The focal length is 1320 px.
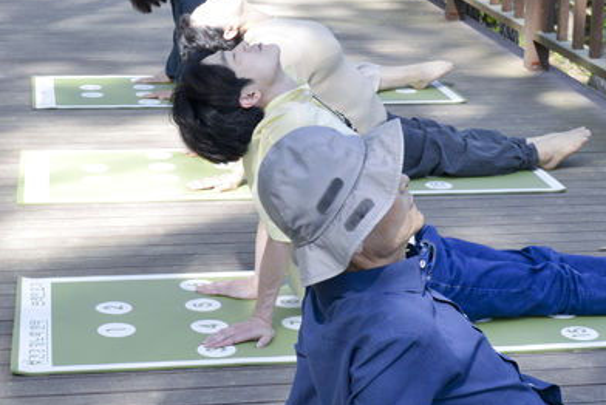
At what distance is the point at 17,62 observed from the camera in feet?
20.5

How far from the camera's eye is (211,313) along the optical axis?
3.39 m

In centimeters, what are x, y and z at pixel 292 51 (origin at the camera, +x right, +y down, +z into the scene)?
(-3, -42, 373)

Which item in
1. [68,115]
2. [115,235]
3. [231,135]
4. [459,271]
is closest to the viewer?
[231,135]

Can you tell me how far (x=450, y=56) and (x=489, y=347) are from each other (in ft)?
15.8

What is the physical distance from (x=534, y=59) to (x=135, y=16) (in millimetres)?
2383

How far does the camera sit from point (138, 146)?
16.1 ft

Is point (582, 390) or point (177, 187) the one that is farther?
point (177, 187)

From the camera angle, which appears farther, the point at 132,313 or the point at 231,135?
the point at 132,313

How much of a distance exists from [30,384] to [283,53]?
124cm

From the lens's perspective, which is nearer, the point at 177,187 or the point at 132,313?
the point at 132,313

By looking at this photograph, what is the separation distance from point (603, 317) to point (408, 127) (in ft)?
4.35

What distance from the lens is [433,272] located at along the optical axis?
315cm

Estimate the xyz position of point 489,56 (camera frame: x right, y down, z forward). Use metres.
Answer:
(0.94, -0.74, 6.68)

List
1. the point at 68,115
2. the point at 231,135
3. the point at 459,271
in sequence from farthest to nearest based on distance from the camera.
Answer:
the point at 68,115 → the point at 459,271 → the point at 231,135

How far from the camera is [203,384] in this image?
298 cm

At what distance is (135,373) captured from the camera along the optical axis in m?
3.03

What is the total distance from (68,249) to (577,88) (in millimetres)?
2957

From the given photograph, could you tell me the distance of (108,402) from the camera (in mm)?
2885

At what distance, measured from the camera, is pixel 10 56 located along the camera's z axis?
6.37m

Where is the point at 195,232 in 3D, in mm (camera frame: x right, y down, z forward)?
(-322, 91, 3997)

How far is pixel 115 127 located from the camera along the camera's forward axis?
516cm

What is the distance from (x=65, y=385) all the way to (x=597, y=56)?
3277mm
